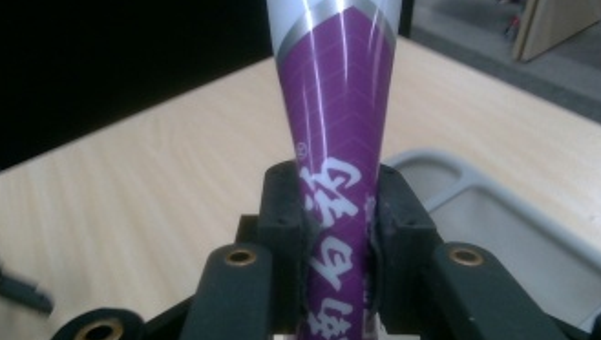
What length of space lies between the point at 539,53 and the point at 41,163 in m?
1.863

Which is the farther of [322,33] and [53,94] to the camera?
[53,94]

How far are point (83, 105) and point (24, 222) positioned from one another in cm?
35.7

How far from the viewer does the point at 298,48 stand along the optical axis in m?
0.081

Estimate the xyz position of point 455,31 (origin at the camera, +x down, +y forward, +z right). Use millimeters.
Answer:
(-663, 1911, 745)

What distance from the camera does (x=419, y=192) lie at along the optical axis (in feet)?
0.716

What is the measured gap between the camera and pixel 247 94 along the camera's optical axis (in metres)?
0.488

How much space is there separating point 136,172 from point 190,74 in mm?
439

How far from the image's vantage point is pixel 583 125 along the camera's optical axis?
0.394 meters

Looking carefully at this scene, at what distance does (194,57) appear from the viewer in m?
0.780

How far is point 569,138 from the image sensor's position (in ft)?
1.258

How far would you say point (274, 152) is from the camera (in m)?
0.405

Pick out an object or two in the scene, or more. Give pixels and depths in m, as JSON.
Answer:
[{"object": "purple tube", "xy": [335, 112], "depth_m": 0.079}]

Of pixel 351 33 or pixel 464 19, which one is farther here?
pixel 464 19

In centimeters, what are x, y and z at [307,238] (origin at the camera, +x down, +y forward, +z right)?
(1.4, 8.2, 0.1)

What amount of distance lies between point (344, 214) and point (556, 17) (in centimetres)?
189.7

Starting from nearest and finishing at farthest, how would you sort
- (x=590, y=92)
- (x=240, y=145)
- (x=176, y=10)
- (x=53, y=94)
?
(x=240, y=145)
(x=53, y=94)
(x=176, y=10)
(x=590, y=92)

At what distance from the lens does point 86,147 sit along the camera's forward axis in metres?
0.441
